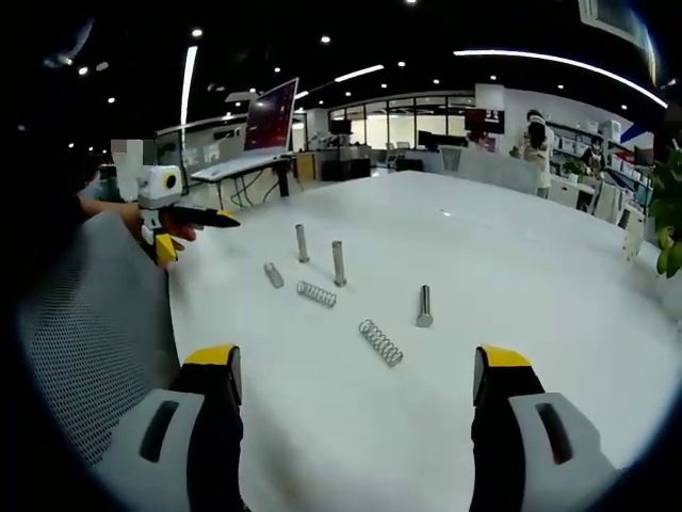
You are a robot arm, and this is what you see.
Estimate depth: the spring @ 380,341. Measure in metres. Roughly is fine. Just the number. 0.2
Which is nearest the camera out of pixel 390,347 and pixel 512,115? pixel 390,347
Pixel 380,221 closer than pixel 520,116? Yes or no? yes
is pixel 377,155 nearer to camera compared to pixel 439,100
Yes or no? no
